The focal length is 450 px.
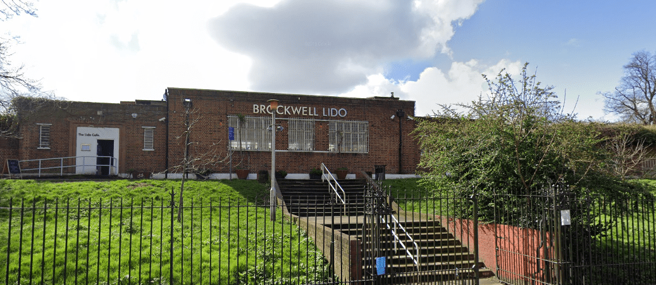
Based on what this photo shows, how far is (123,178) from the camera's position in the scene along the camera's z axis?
18.7 metres

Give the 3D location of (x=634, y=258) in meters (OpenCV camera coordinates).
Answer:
(5.62, 2.11, 8.34)

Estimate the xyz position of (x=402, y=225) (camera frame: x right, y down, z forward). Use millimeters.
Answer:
(1842, 2049, 11292)

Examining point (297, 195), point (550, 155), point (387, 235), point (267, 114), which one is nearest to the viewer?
point (387, 235)

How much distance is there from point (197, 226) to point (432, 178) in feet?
19.6

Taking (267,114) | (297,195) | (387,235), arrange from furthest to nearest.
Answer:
(267,114) > (297,195) > (387,235)

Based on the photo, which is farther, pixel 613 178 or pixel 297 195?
pixel 297 195

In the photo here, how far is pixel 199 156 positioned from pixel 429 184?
11633 millimetres

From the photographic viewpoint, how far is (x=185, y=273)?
7.68 metres

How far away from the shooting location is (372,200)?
22.9 feet

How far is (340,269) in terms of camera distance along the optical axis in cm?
813

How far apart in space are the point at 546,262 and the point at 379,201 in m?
3.59

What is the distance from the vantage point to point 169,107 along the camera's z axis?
20023 mm

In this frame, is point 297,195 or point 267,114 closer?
point 297,195

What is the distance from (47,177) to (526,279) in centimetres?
1771

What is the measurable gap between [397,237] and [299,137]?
12064 millimetres

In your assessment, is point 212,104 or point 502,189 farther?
point 212,104

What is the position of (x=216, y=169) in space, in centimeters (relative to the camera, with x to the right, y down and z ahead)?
(-498, 118, 2007)

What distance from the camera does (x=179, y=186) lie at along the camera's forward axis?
52.2 feet

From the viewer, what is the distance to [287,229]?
10.9m

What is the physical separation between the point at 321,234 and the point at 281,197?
6.98m

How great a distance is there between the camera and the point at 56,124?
19.7 meters

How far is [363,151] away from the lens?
73.7ft
